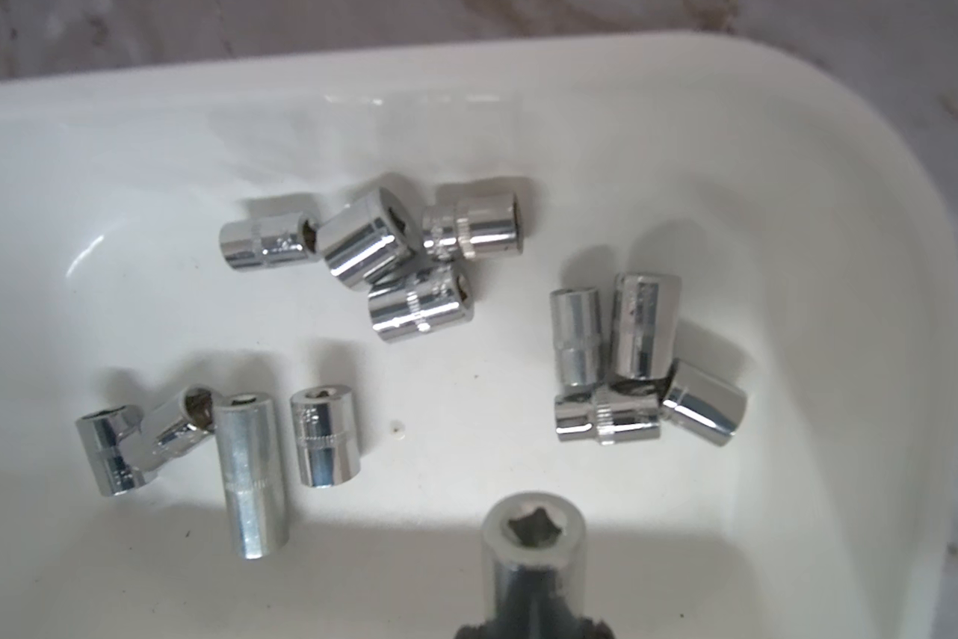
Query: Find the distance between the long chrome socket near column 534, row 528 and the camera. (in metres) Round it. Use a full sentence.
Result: The long chrome socket near column 534, row 528 is at a depth of 0.08 metres.
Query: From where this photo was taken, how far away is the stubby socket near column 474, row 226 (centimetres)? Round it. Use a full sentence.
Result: Measured from the camera, the stubby socket near column 474, row 226 is 13 centimetres away.
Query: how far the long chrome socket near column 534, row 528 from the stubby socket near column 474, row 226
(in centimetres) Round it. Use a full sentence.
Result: Going straight from the long chrome socket near column 534, row 528 to the stubby socket near column 474, row 226 covers 8 centimetres.
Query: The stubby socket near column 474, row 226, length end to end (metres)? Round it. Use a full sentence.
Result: From one end to the other, the stubby socket near column 474, row 226 is roughly 0.03 metres.
